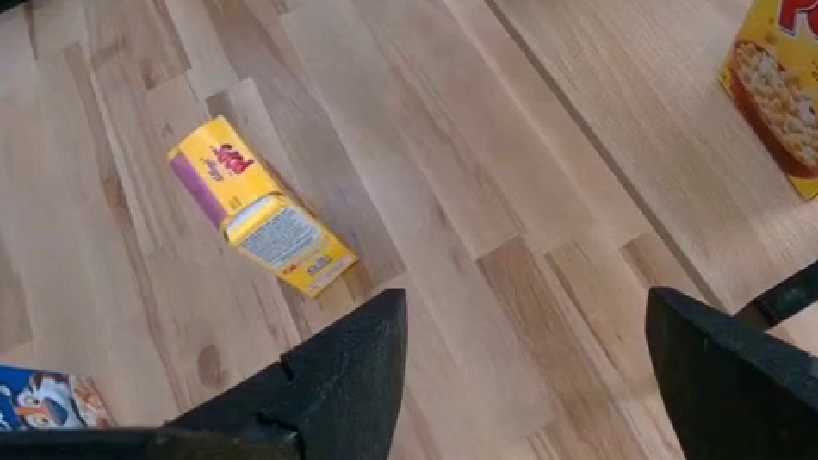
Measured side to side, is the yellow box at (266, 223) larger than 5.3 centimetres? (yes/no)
No.

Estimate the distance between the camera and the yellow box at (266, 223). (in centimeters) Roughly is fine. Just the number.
30

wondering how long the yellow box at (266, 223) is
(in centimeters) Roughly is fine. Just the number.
13

